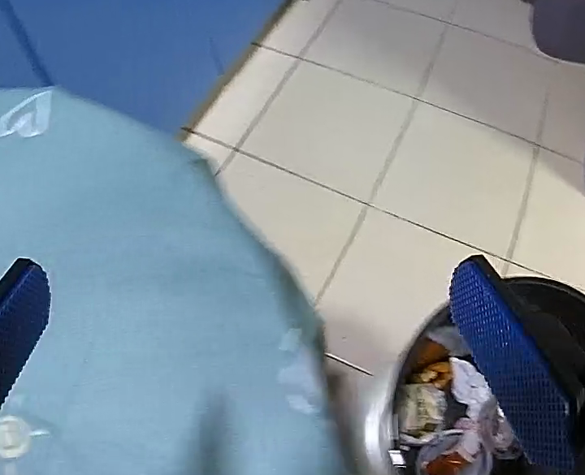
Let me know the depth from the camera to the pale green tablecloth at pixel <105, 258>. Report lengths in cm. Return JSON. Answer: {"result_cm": 27}
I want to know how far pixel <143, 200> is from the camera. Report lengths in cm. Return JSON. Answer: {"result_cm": 29}
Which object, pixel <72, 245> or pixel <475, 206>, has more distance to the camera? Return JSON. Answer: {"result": "pixel <475, 206>"}
